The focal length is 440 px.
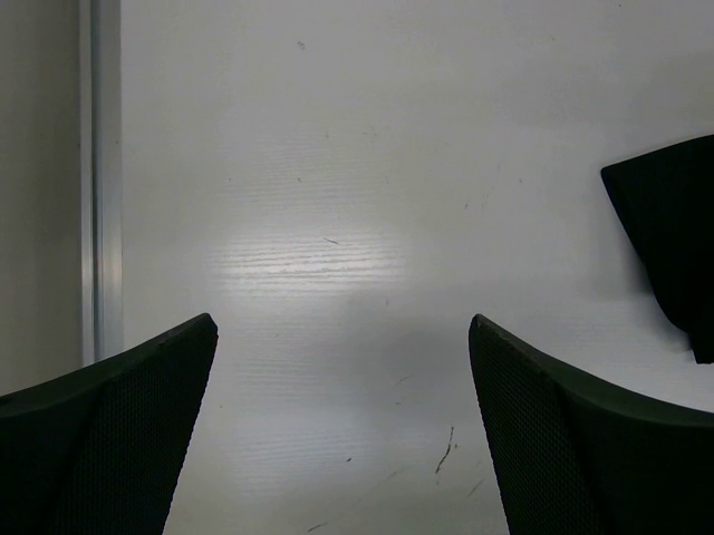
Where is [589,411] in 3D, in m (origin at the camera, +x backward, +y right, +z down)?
(-0.071, 0.038, 0.023)

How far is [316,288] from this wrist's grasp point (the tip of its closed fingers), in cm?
21.1

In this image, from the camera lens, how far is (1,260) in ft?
1.12

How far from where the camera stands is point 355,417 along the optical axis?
0.35 meters

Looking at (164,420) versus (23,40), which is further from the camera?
(23,40)

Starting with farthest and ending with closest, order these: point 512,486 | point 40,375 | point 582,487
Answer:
point 40,375
point 512,486
point 582,487

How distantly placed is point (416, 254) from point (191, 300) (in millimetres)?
188

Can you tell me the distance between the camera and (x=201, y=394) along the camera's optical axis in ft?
0.45

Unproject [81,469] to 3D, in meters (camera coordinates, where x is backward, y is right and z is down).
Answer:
(-0.077, -0.049, 0.035)

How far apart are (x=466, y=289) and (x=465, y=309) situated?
0.65 inches

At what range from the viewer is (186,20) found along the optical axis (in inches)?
14.52

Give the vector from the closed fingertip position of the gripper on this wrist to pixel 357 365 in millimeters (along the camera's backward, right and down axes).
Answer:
(-206, 6, 59)

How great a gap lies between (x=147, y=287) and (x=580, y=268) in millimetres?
357

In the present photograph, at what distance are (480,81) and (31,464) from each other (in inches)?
15.23

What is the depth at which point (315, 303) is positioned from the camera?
1.175 ft

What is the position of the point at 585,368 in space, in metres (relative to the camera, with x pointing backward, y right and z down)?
(-0.356, 0.187, 0.079)

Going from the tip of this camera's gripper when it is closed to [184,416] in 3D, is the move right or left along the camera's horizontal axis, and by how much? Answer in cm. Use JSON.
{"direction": "left", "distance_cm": 4.3}

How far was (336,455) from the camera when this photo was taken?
35.3cm

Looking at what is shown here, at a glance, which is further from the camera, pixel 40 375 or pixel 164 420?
pixel 40 375

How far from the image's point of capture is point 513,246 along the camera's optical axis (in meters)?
0.36

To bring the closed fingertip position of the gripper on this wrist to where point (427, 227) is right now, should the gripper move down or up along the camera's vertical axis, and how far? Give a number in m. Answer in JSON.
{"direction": "up", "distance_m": 0.053}

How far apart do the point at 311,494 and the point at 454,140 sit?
312 mm

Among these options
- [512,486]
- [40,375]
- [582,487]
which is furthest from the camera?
[40,375]

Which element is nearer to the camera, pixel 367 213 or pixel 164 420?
pixel 164 420

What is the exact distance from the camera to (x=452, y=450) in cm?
35.3

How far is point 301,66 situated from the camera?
367 mm

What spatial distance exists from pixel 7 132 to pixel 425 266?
368mm
